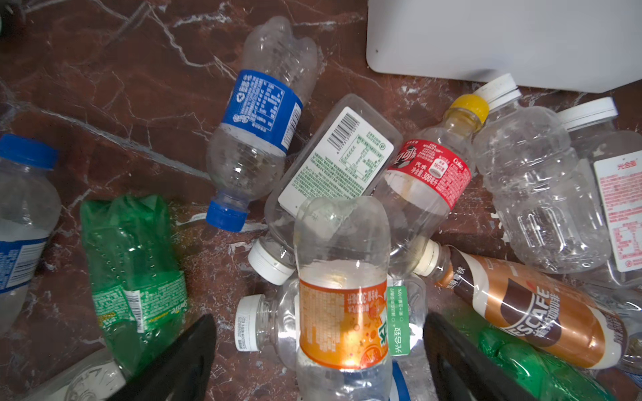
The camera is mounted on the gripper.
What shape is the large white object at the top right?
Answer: Boxy with a rounded corner
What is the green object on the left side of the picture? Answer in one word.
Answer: Bottle
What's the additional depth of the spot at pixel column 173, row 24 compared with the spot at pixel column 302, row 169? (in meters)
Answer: 0.04 m
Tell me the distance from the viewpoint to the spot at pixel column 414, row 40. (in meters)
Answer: 0.18 m
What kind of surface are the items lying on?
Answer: Dark brown, marble-patterned surface with pale veins
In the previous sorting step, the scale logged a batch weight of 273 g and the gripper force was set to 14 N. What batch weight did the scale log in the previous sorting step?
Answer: The scale logged a batch weight of 273 g.
